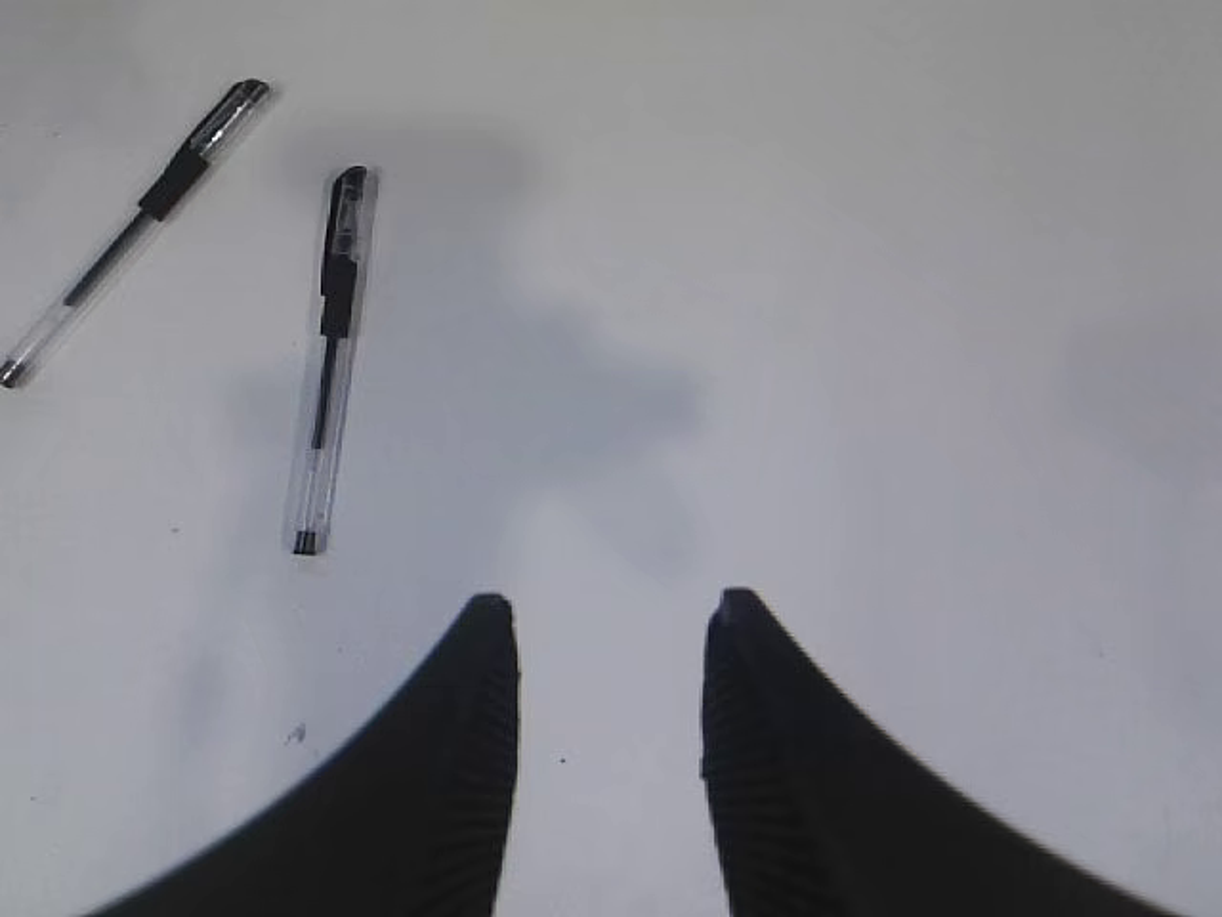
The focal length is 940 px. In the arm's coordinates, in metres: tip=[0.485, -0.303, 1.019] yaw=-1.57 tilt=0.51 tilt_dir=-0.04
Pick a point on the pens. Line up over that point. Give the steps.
Pens: at (329, 352)
Where the gripper would land: (580, 539)
Error right in the picture: about -0.095 m
Error up in the picture: about 0.071 m
Picture right, in the arm's axes = (cos(yaw), sin(yaw)) = (cos(-1.57), sin(-1.57)) = (0.001, -1.000)
Picture up, in the arm's axes = (-sin(yaw), cos(yaw)) = (1.000, 0.001)
Move = error right * picture right + error up * picture up = -0.095 * (0.001, -1.000) + 0.071 * (1.000, 0.001) = (0.071, 0.095) m
New position = tip + move = (0.485, -0.303) + (0.071, 0.095) = (0.556, -0.208) m
Length of the move = sqrt(0.071^2 + 0.095^2) = 0.119 m
Lined up to begin with (within 0.02 m)? 0.119 >= 0.02, so no
